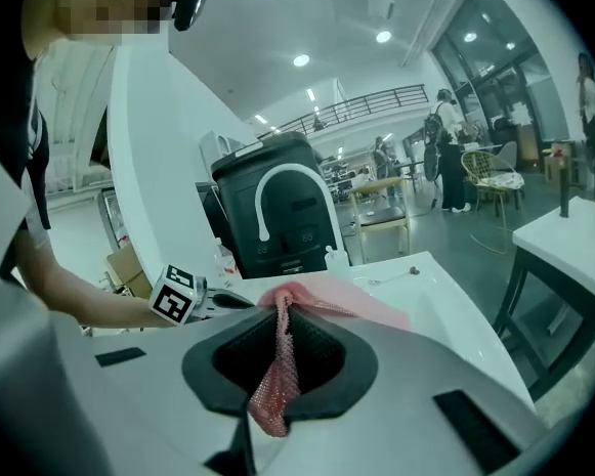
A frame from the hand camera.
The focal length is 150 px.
Operator: For this image, determine the depth of pixel (368,121). In cm, please.
Robot: 456 cm
Operator: Distance from pixel (187,221) to pixel (308,217), in cm?
Robot: 52 cm
Operator: i need the depth for pixel (308,217)
In cm, please.
Robot: 72 cm
Operator: Given 90 cm, is pixel (153,162) nearer the camera than that? (yes/no)
Robot: Yes
Operator: Pixel (192,184) — depth, in cm?
Robot: 54 cm
Operator: Give me the depth of pixel (187,221). In cm, please.
Robot: 50 cm
Operator: How far into the scene is pixel (265,274), counting from the camera, in cm?
Robot: 78 cm
Operator: Give me the range from the camera to pixel (206,241). In cm, please.
Robot: 56 cm
